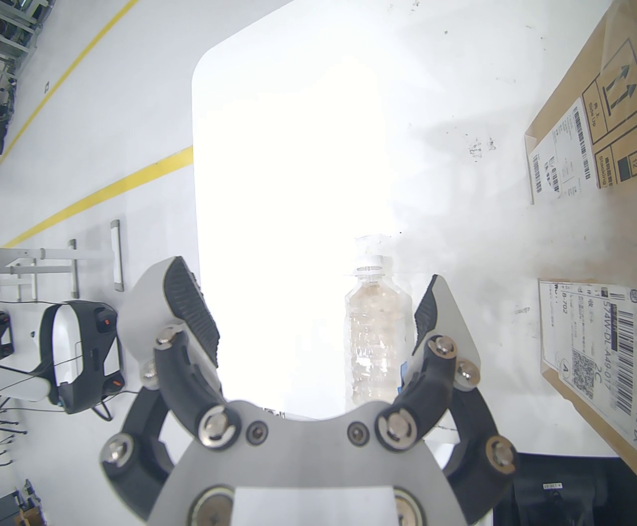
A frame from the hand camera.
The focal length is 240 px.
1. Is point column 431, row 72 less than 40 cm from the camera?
Yes.
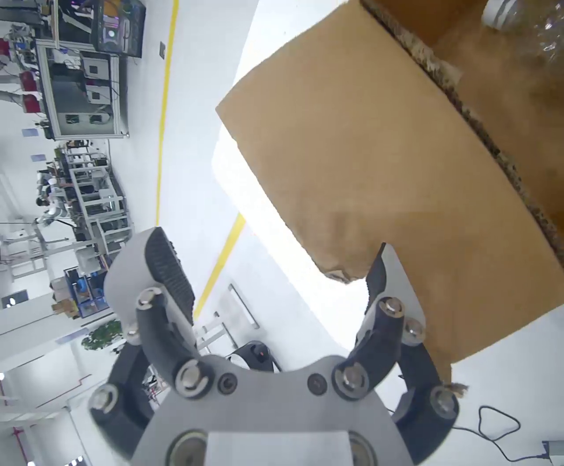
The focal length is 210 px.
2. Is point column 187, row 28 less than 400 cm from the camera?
Yes.
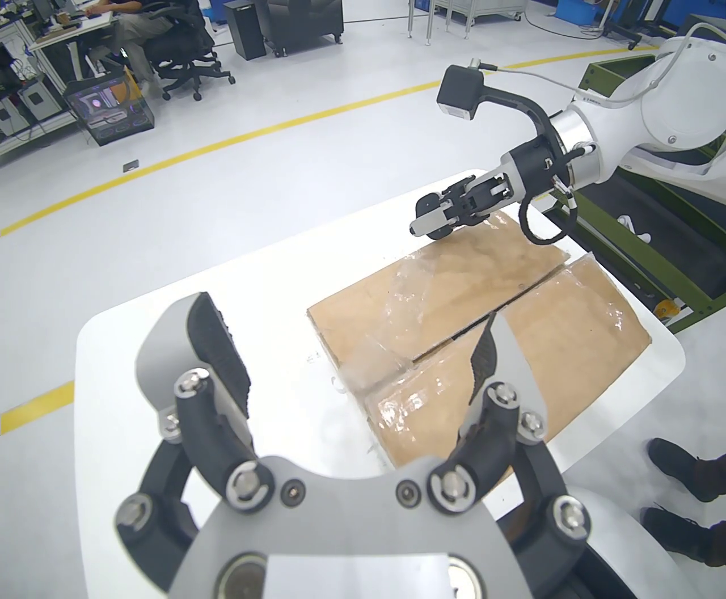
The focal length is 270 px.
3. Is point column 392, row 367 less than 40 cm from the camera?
Yes.
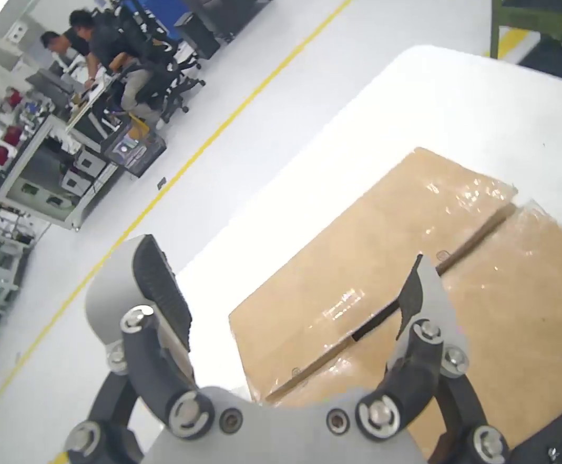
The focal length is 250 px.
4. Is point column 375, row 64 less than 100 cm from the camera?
No.
